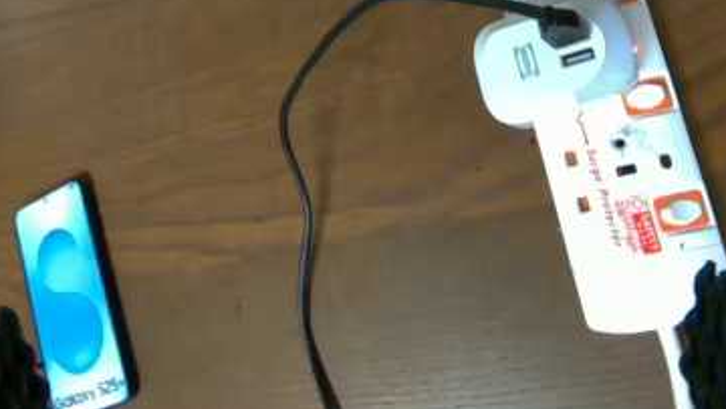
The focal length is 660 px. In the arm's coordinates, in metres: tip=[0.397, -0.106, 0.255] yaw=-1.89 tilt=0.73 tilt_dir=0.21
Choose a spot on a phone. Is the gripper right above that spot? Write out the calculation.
Phone: pixel (85, 343)
Spot straight below the gripper: (555, 277)
Offset right in the picture ≈ -0.312 m
Offset up in the picture ≈ -0.054 m
Picture right, in the arm's axes = (cos(yaw), sin(yaw)) = (cos(-1.89), sin(-1.89)) = (-0.314, -0.949)
Picture up, in the arm's axes = (-sin(yaw), cos(yaw)) = (0.949, -0.314)
Move = offset right × picture right + offset up × picture up = -0.312 × (-0.314, -0.949) + (-0.054) × (0.949, -0.314) = (0.047, 0.313) m
New position = tip + move = (0.397, -0.106) + (0.047, 0.313) = (0.444, 0.207) m
Distance to move = √(0.047² + 0.313²) = 0.317 m
Lined up (within 0.02 m)? 0.317 ≥ 0.02, so no
